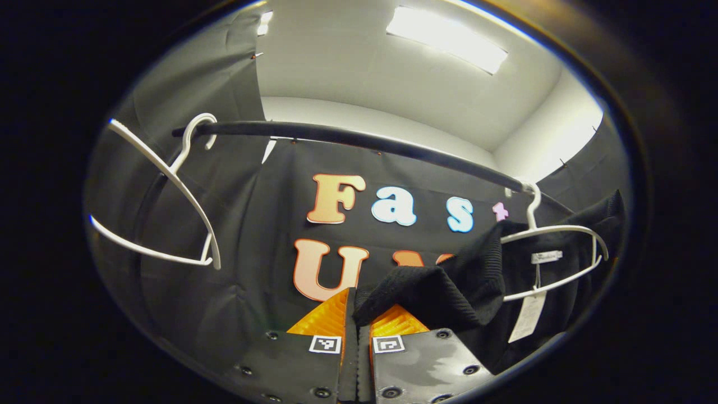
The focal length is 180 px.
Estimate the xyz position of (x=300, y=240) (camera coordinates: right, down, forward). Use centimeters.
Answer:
(-23.9, 17.0, 72.4)

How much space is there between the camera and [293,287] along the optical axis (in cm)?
63.2

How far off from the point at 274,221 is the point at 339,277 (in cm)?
40.6

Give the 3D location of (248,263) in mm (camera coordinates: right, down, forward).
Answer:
(-472, 288, 643)

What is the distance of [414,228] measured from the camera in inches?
31.41

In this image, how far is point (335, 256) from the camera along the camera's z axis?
70.9 cm

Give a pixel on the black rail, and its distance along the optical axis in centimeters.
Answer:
(359, 140), 15.0 centimeters

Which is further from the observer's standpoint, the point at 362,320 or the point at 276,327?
the point at 276,327

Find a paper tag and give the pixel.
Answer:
(524,317)

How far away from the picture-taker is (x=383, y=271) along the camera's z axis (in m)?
0.688

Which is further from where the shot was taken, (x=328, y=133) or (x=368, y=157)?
(x=368, y=157)

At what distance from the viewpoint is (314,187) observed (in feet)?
2.855

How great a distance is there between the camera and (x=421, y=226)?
31.58 inches

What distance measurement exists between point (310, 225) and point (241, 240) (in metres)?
0.339

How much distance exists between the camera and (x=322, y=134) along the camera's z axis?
0.148 m

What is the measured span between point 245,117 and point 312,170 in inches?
19.25

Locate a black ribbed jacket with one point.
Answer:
[449, 285]

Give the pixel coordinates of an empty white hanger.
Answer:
[168, 196]

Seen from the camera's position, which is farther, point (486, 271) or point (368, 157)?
point (368, 157)

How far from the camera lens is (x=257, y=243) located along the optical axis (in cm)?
69.2

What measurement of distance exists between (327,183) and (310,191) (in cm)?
9.9
